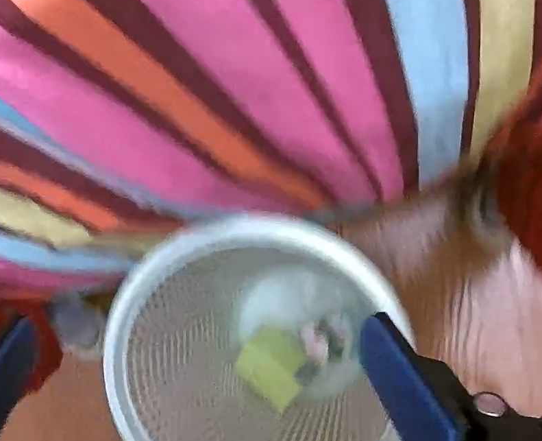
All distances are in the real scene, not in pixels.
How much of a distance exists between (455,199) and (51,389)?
67.8cm

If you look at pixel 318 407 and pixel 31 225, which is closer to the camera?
pixel 31 225

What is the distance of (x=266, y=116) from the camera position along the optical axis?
178mm

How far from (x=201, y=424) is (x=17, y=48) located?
0.379 meters

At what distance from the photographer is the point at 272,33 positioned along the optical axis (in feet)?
0.438

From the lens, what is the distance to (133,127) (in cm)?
16.3

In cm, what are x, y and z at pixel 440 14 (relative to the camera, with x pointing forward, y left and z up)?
(13.9, -6.9, 7.7)

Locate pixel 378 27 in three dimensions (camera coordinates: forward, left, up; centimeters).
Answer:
(14.1, -4.2, 7.0)

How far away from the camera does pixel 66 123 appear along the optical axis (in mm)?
148

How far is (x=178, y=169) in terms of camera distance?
0.203 m

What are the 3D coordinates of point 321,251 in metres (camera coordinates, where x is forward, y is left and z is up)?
(0.289, -0.035, -0.021)

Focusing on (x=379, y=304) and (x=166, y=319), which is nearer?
(x=379, y=304)

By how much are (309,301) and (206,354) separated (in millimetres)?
139

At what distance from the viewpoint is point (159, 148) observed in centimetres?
18.2

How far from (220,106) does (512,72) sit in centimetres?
15.4

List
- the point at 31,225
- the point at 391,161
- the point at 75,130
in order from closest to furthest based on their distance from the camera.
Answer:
the point at 75,130, the point at 31,225, the point at 391,161

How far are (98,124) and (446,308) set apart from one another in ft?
1.469

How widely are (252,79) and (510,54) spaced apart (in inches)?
5.10

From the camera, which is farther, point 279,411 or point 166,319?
point 279,411

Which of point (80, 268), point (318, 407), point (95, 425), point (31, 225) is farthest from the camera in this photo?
point (95, 425)

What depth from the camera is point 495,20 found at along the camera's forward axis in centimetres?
14.7

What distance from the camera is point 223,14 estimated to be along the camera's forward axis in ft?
0.395

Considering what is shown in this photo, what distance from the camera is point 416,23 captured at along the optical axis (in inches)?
5.62
